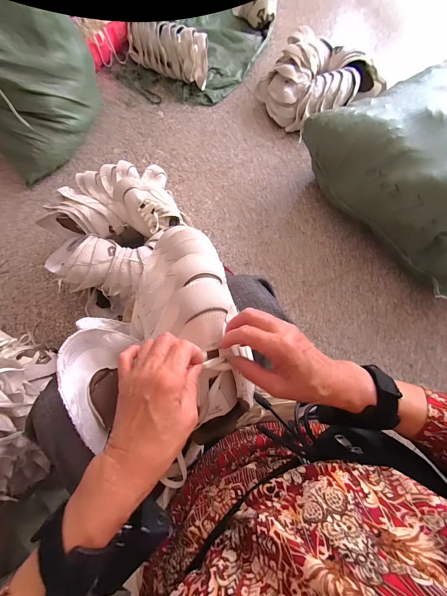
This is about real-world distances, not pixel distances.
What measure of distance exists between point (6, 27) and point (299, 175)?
1021mm

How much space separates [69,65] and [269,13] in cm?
100.1

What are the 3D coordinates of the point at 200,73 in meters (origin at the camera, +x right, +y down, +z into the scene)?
(-0.098, -0.977, 1.146)

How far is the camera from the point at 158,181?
0.802 m

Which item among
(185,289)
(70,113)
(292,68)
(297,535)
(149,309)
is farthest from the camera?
(292,68)

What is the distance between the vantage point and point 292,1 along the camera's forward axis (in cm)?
143.4

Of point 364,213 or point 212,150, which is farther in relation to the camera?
point 212,150

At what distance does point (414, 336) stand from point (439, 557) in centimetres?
87.9

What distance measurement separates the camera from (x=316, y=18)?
1.397 meters

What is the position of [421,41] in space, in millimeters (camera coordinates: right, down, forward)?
(1095, -1421, 1456)

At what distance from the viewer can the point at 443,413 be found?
258 mm

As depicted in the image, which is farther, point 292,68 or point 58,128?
point 292,68

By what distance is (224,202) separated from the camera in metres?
1.041

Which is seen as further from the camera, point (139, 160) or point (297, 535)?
point (139, 160)

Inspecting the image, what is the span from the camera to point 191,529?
0.289 meters

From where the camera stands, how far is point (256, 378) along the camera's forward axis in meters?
0.280

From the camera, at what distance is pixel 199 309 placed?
0.969 feet

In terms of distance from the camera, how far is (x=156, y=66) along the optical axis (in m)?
1.183

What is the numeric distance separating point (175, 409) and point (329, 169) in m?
0.957

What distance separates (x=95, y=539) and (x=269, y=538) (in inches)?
5.32

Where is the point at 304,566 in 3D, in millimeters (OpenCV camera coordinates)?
(57, 187, 184)

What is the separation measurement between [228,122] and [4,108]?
2.665 feet

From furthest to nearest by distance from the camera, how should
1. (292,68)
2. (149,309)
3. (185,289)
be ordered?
(292,68)
(149,309)
(185,289)
